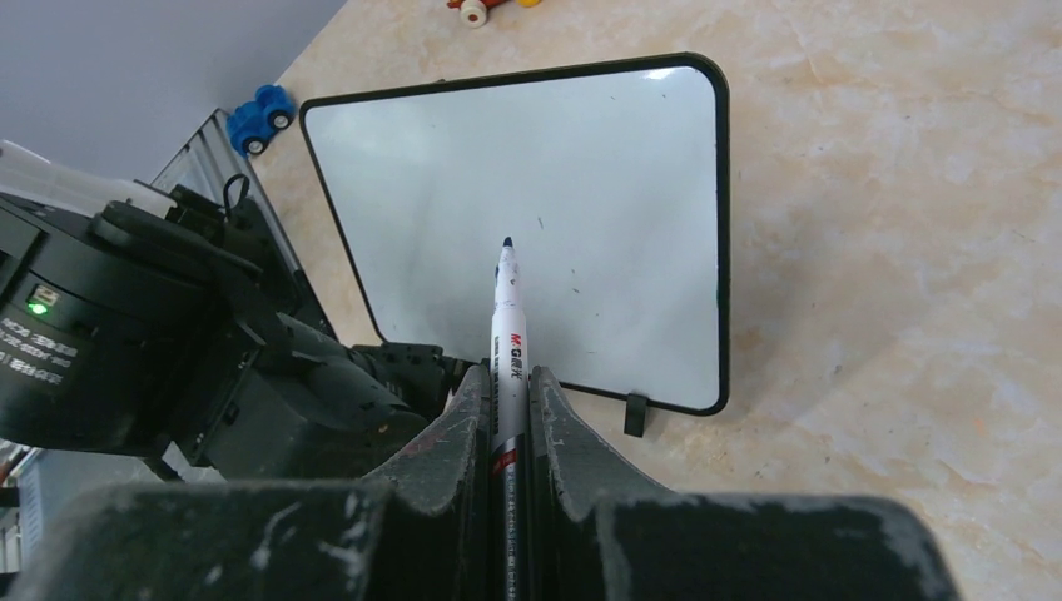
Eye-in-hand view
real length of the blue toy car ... 0.09 meters
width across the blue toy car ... 0.05 meters
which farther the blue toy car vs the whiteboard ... the blue toy car
